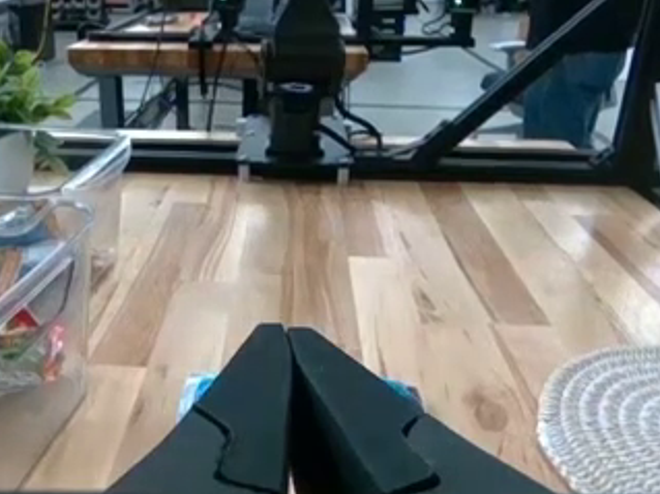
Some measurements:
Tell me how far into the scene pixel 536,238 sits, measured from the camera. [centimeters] 62.9 cm
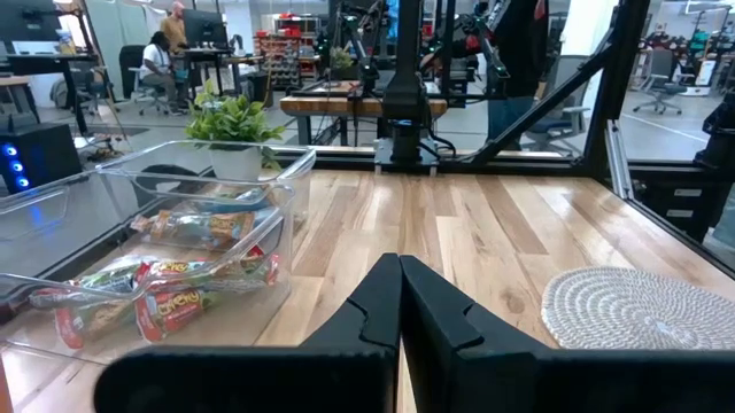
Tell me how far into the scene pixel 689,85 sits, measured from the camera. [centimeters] 396.4 cm
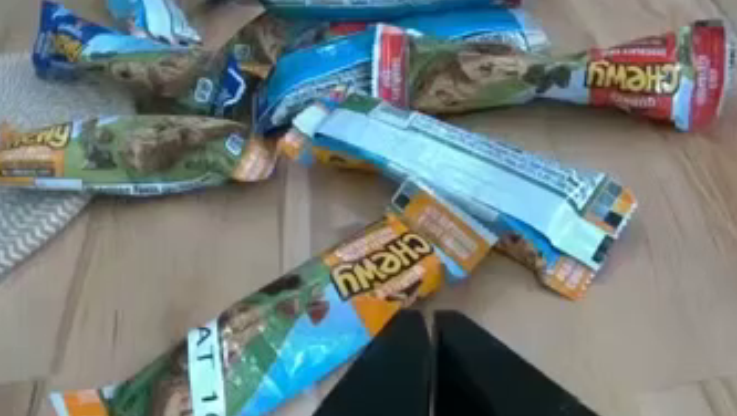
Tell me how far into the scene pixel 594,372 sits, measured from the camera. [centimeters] 20.6 cm
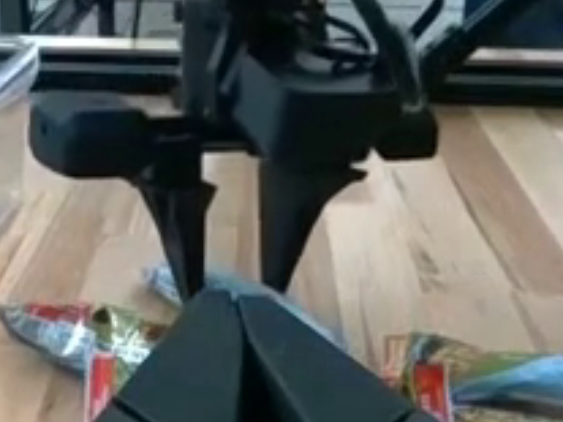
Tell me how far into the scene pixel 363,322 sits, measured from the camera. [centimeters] 44.3 cm
